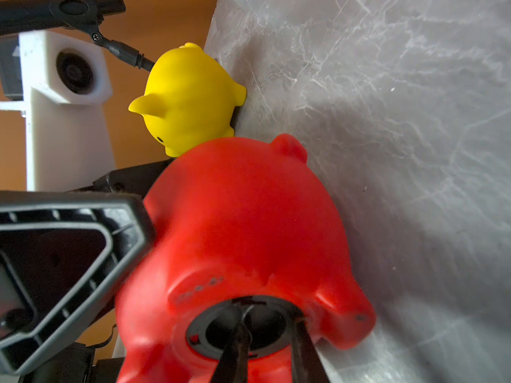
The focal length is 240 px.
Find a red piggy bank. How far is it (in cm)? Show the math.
Pixel: (240, 207)
Edges: (132, 272), (351, 271)
Size in pixels = √((351 - 132)² + (272 - 271)²) = 219 px
Actual size ≈ 7.7 cm
Distance = focal length × actual size / size in pixels = 240 × 7.7 / 219 = 8.4 cm
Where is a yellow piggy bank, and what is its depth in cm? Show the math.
Pixel: (189, 101)
Edges: (156, 140), (222, 68)
Size in pixels = √((222 - 156)² + (140 - 68)²) = 98 px
Actual size ≈ 10.6 cm
Distance = focal length × actual size / size in pixels = 240 × 10.6 / 98 = 26.0 cm
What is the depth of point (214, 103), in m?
0.260
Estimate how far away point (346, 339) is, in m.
0.092
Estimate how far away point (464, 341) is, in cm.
8.4
